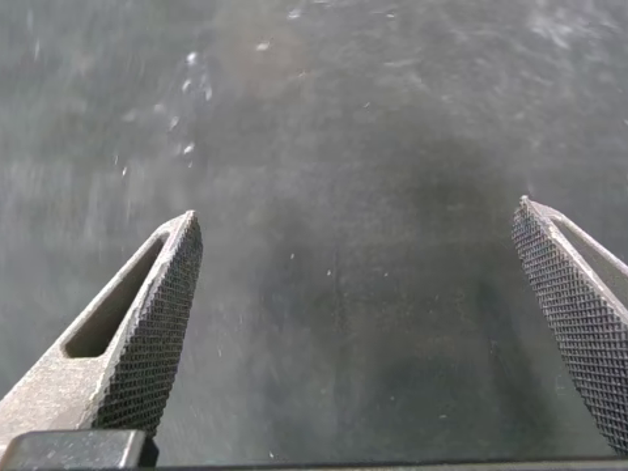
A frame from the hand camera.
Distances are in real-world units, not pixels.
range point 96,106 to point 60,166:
4.1 centimetres
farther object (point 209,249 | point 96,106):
point 96,106
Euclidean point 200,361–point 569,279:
14.5 centimetres
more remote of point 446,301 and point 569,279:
point 446,301
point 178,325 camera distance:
10.2 centimetres
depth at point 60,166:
22.1 centimetres
